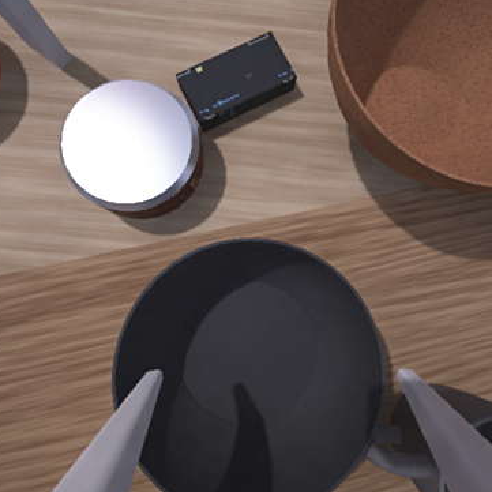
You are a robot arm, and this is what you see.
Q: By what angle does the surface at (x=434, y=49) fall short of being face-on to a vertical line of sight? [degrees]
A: roughly 44 degrees
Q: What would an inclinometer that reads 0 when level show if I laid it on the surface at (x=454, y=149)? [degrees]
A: roughly 43 degrees
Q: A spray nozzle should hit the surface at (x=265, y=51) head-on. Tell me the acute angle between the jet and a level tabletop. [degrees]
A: roughly 90 degrees
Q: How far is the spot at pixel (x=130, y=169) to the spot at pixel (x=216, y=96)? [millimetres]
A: roughly 79 millimetres
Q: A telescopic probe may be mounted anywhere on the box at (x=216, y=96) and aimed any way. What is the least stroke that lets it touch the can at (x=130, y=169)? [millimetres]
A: roughly 4 millimetres
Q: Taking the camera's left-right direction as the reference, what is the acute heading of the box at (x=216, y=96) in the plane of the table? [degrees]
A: roughly 28 degrees
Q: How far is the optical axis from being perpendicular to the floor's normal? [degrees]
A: roughly 84 degrees
